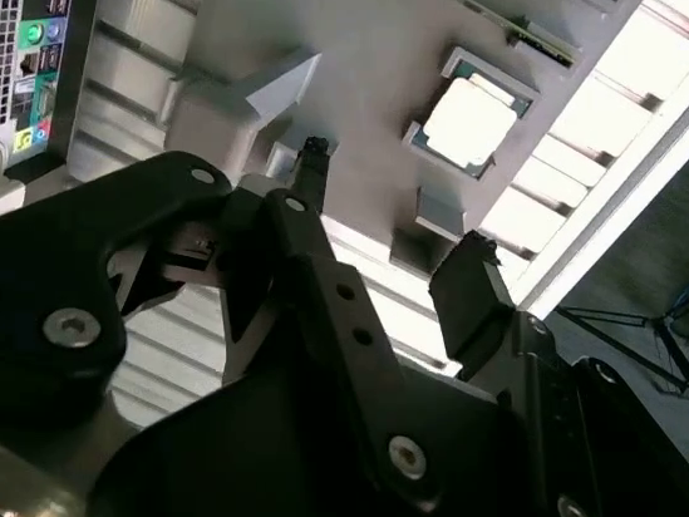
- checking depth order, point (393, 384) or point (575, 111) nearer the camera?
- point (393, 384)
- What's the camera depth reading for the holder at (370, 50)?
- about 11.4 inches
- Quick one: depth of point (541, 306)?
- about 14.3 inches
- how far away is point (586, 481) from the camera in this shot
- about 2.9 inches
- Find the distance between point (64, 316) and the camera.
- about 2.5 inches
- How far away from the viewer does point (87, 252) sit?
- about 3.0 inches
